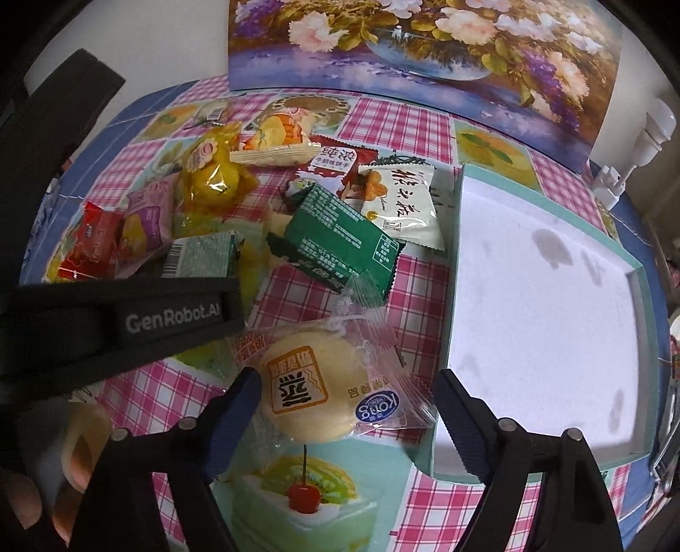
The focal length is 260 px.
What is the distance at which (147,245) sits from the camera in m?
0.15

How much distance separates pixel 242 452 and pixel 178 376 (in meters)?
0.07

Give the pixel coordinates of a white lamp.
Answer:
(642,144)

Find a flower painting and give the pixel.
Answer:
[424, 55]

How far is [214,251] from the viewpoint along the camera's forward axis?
153 millimetres

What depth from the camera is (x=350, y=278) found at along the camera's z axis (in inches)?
5.48

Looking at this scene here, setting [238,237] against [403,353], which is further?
[238,237]

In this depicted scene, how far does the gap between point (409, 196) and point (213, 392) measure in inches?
7.62

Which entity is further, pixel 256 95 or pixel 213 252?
pixel 256 95

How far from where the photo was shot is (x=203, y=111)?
0.24 metres

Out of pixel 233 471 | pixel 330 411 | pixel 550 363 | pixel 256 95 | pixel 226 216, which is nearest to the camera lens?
pixel 330 411

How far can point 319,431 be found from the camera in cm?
9.8

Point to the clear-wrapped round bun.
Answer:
[315,393]

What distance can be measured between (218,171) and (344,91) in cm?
25.4

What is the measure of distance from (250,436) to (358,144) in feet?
0.88

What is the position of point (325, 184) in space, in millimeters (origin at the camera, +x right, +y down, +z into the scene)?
(-14, -83, 176)

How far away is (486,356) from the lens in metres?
0.15

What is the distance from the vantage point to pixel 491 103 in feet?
0.78

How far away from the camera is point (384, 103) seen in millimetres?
273

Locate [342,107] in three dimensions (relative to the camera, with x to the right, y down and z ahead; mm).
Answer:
(-3, -243, 266)
